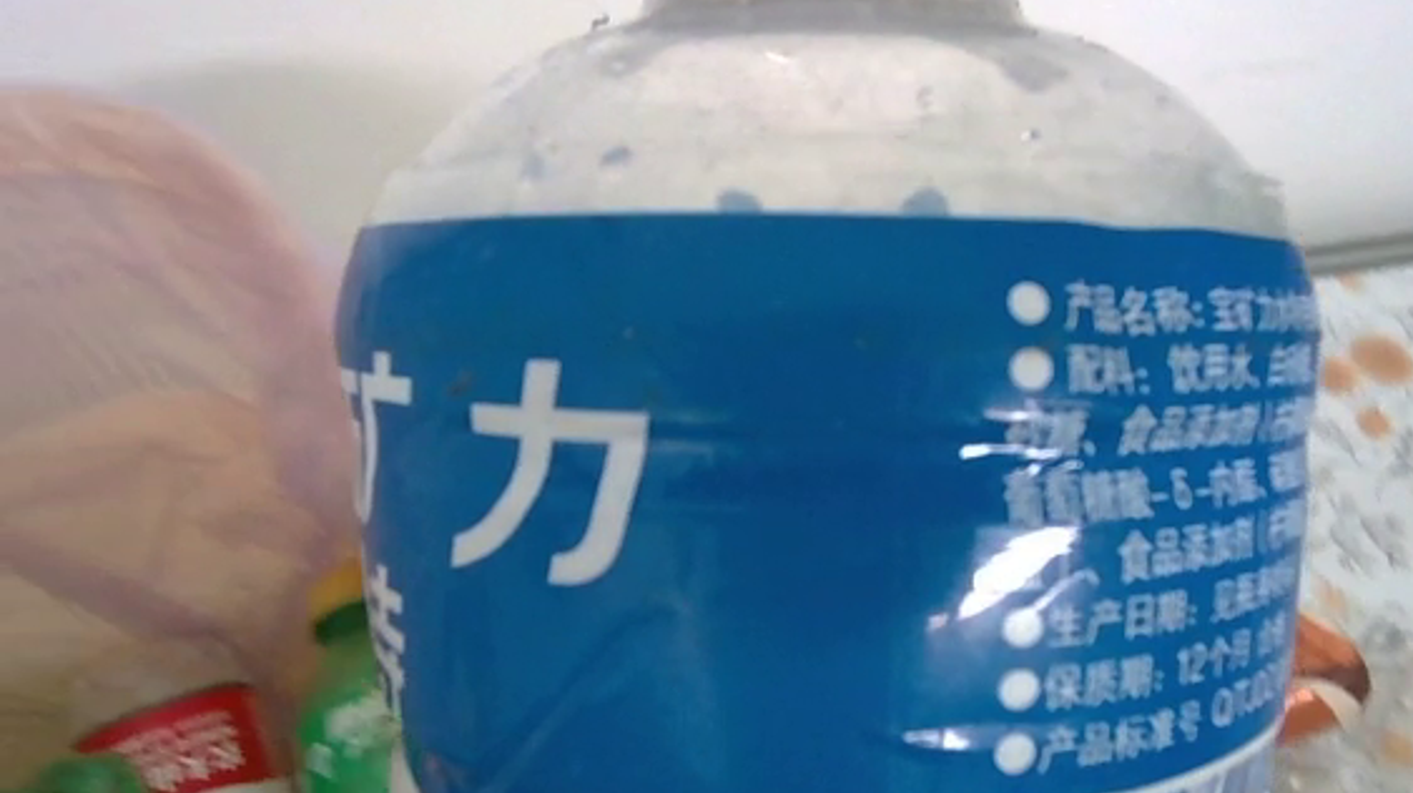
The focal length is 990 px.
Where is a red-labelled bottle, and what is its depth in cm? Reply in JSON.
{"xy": [189, 771], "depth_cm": 34.9}
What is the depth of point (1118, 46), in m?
0.527
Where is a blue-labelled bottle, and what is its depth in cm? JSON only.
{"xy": [804, 570], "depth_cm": 5.1}
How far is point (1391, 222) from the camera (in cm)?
71.5
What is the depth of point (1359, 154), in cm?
64.7
